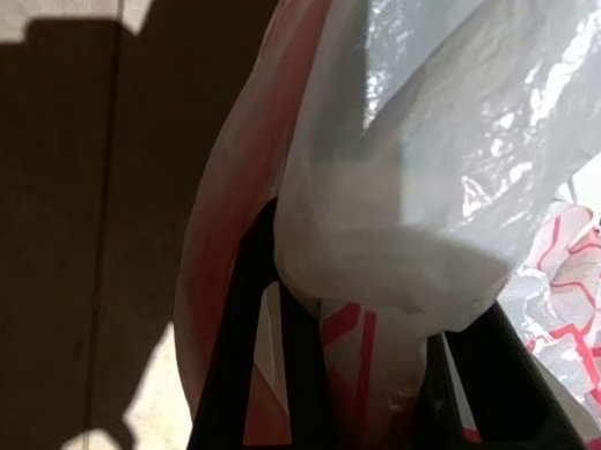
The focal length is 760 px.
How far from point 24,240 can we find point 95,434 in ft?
0.34

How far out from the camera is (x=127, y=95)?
14.25 inches

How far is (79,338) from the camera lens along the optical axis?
369mm

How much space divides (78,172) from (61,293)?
0.196 ft

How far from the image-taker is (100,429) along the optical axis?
1.235 feet

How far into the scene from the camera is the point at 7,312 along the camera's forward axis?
362 millimetres

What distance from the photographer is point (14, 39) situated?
35.2 centimetres

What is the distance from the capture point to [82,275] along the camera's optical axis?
0.37m

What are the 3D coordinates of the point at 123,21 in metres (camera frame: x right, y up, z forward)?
(-0.086, 0.097, 0.359)

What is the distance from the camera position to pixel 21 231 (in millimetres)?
360

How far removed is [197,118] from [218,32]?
42 millimetres

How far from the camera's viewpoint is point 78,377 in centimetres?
37.1

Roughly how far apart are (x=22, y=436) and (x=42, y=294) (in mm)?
74

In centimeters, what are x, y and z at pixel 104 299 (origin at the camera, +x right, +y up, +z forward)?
(-9.8, -3.6, 36.9)

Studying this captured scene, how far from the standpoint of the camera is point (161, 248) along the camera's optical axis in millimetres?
371

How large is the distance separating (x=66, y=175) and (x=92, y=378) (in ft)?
0.34

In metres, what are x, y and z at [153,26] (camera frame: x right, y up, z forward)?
(-0.072, 0.096, 0.361)
